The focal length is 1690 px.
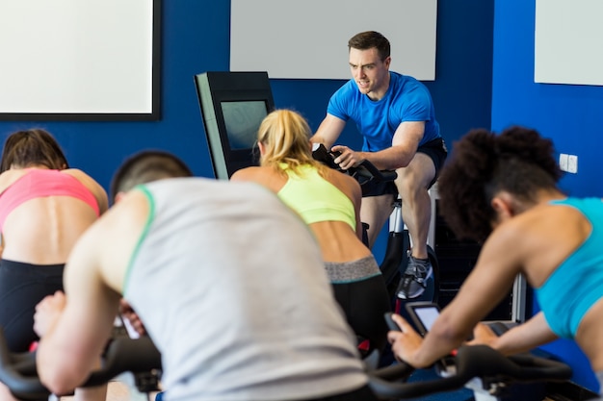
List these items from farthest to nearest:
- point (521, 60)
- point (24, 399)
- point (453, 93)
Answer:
point (453, 93) → point (521, 60) → point (24, 399)

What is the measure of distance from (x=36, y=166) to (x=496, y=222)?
220 centimetres

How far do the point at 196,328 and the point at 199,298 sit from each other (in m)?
0.06

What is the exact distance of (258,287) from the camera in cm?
288

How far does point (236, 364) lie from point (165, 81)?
22.3 feet

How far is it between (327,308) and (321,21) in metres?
7.01

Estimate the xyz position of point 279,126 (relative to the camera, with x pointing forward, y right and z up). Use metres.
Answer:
(5.58, -0.07, 0.24)

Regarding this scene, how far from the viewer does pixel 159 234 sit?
2.89 meters

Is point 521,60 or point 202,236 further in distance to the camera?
point 521,60

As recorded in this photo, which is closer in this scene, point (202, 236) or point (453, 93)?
point (202, 236)

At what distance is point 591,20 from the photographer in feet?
23.0

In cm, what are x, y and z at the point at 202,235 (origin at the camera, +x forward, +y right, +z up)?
(289, -17, -6)

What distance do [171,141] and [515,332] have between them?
558 cm

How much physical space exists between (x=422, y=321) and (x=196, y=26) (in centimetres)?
545

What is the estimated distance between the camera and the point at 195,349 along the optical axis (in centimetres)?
279

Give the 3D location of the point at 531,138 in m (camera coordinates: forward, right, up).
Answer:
(3.90, 0.53, 0.14)

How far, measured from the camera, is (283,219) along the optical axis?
3.08m

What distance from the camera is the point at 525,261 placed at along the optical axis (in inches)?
141

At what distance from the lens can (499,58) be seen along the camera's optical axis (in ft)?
27.7

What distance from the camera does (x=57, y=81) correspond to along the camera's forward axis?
9055mm

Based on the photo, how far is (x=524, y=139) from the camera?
12.8 ft

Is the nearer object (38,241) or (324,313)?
(324,313)

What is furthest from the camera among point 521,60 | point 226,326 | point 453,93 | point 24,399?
point 453,93
